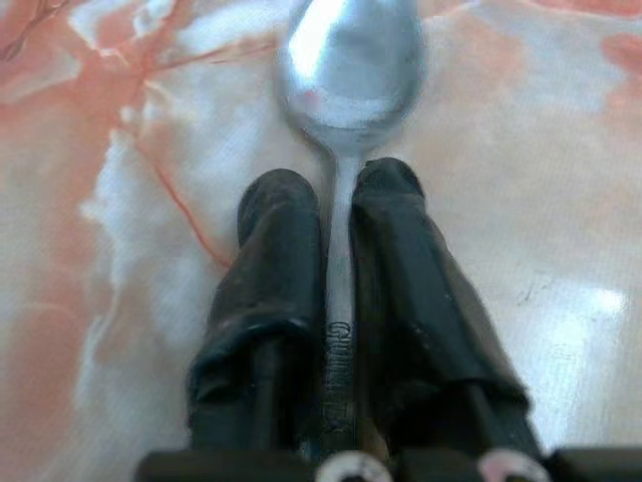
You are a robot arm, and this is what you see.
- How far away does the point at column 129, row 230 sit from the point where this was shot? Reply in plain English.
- Roughly 10.0 cm from the viewpoint.
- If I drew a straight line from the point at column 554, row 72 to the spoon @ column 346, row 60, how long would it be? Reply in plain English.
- 6.7 cm
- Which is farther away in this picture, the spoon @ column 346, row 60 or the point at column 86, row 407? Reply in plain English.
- The spoon @ column 346, row 60 sits farther back.
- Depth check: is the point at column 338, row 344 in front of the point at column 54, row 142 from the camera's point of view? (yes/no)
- yes
